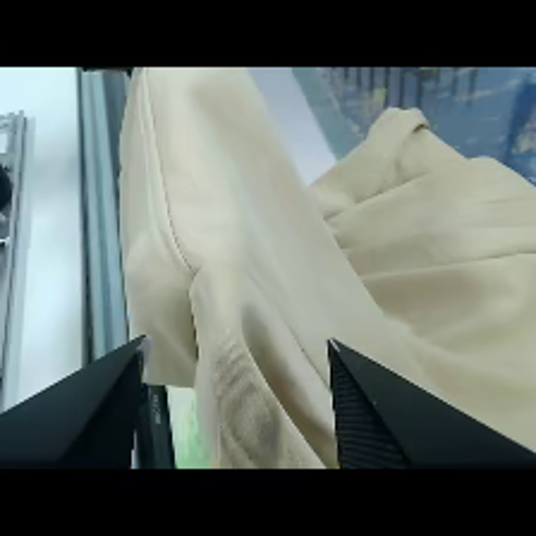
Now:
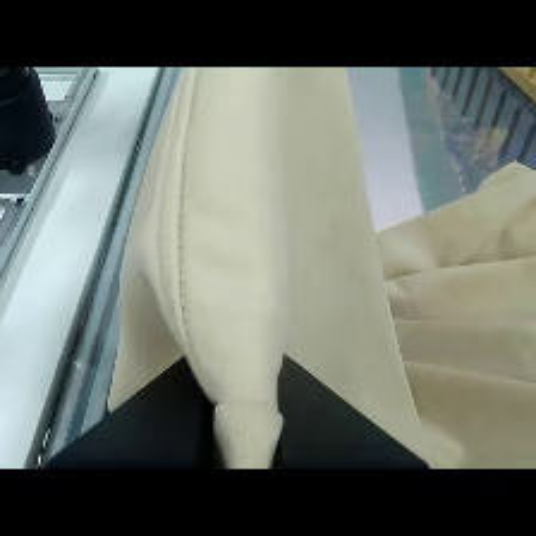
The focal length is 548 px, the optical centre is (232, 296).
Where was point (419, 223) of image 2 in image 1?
[334, 173]
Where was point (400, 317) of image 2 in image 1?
[338, 247]
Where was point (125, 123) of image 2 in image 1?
[67, 157]
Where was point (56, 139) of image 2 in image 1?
[13, 187]
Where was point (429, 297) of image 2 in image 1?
[355, 227]
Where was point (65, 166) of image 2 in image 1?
[29, 206]
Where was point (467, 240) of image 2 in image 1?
[372, 176]
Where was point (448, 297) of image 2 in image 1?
[369, 223]
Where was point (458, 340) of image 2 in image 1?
[384, 251]
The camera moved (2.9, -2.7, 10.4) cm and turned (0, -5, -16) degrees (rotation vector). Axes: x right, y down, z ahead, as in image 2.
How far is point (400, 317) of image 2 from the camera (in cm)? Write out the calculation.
Match in image 1: (338, 247)
Lens distortion: small
With the camera's turn undone = (338, 247) rotated by (0, 5, 16) degrees = (398, 284)
Shift in y = 284 - 317 = -33 px
Pixels from centre = 284 - 296 = -12 px
Depth = (focal length * move down - pixels from centre * move ahead) / shift = (548 * (-2.7) - (-12) * 10.4) / (-33) = (-1479.6 - (-124.8)) / (-33) = -1354.8 / (-33) = 41.1 cm
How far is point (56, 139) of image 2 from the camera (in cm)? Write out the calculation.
Match in image 1: (13, 187)
Lens distortion: small
With the camera's turn undone = (13, 187) rotated by (0, 5, 16) degrees = (103, 142)
Shift in x = 103 - 56 = 47 px
Pixels from centre = 103 - 232 = -129 px
Depth = (focal length * move right - pixels from centre * move ahead) / shift = (548 * 2.9 - (-129) * 10.4) / 47 = (1589.2 - (-1341.6)) / 47 = 2930.8 / 47 = 62.4 cm
